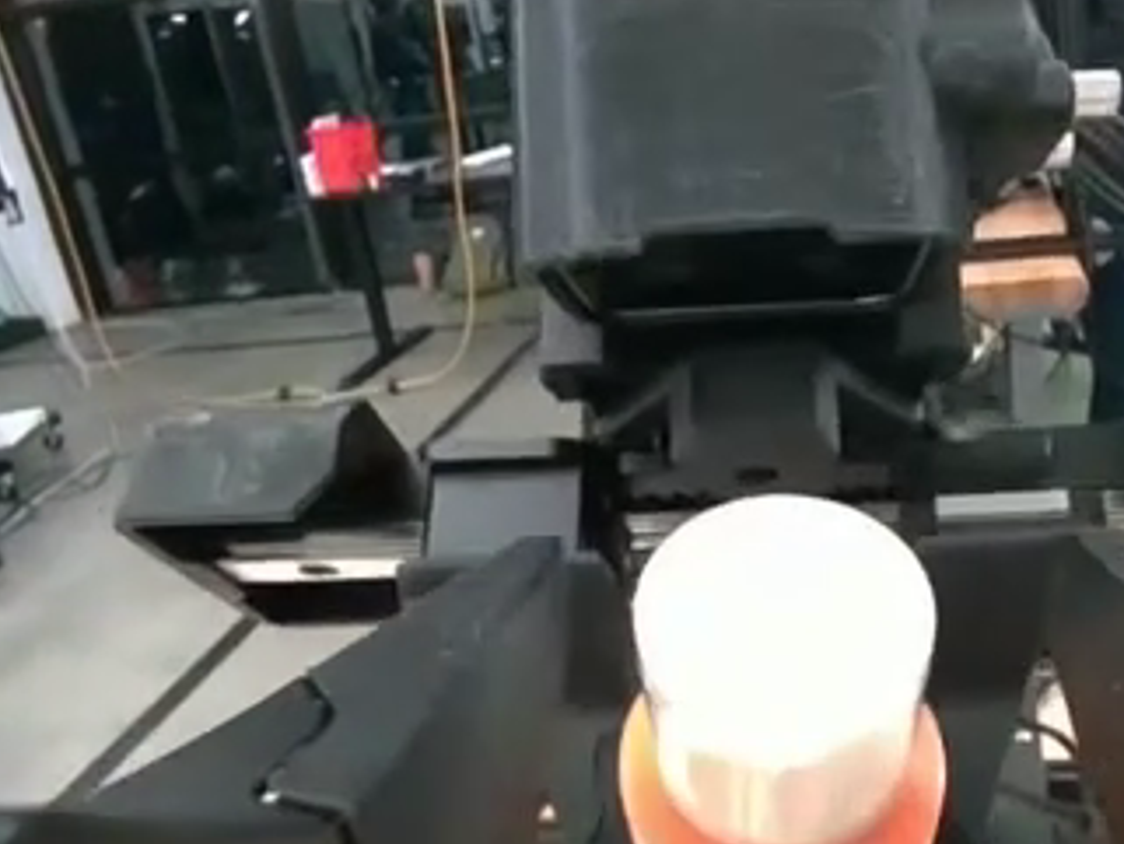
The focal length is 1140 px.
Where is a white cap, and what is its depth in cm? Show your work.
Location: (789, 625)
Edges: (646, 675), (922, 675)
Apparent size = 922 - 646 = 276 px
Physical size ≈ 2.3 cm
Distance = focal length · physical size / apparent size = 1140 · 2.3 / 276 = 9.5 cm
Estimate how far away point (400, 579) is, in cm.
15.6
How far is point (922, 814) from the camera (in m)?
0.108
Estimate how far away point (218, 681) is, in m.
2.644
